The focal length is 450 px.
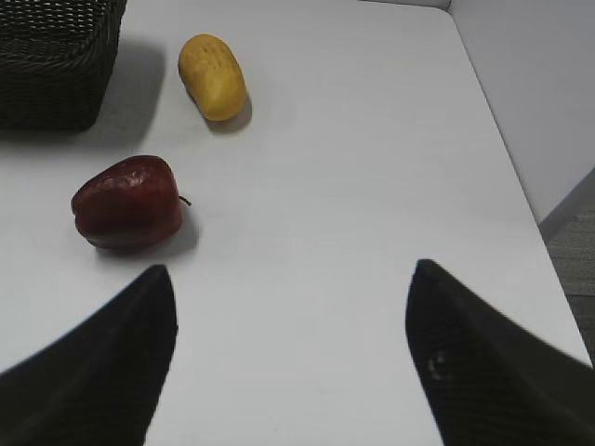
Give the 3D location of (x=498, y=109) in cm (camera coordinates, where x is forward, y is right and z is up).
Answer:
(51.5, 22.3, 10.9)

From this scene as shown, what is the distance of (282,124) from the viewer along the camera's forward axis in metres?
0.470

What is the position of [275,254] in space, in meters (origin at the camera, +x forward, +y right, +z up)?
(0.368, -0.019, -0.039)

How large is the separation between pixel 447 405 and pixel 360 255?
0.916ft

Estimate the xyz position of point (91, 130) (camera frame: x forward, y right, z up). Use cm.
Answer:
(43.4, -19.6, 7.1)

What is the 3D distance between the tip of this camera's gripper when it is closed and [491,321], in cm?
5.1

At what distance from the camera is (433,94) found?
0.530 metres

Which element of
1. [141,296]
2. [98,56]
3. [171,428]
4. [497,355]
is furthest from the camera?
[98,56]

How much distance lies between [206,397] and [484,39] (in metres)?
0.508

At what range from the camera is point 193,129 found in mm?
452

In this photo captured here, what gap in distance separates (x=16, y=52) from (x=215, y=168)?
243mm

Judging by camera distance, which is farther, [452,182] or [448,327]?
[452,182]

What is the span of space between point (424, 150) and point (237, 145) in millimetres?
190

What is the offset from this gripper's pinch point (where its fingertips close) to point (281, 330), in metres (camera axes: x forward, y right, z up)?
(0.206, -0.012, -0.064)

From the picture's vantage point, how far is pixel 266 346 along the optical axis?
31.9 cm

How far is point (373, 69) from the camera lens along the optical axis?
548 millimetres

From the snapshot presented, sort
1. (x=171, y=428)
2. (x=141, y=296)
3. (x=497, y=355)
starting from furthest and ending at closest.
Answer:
(x=171, y=428)
(x=141, y=296)
(x=497, y=355)

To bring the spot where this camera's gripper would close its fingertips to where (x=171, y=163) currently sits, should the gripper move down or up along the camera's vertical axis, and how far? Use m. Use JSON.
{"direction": "up", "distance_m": 0.065}

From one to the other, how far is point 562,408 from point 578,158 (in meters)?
0.390

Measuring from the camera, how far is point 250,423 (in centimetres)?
28.8

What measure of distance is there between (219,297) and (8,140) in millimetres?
250

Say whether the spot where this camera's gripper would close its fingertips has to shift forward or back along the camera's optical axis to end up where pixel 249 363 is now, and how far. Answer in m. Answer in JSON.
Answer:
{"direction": "forward", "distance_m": 0.189}

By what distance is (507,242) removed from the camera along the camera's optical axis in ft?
1.321

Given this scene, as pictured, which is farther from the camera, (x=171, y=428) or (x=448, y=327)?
(x=171, y=428)

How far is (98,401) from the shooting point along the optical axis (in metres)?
0.078

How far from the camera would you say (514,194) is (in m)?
0.441
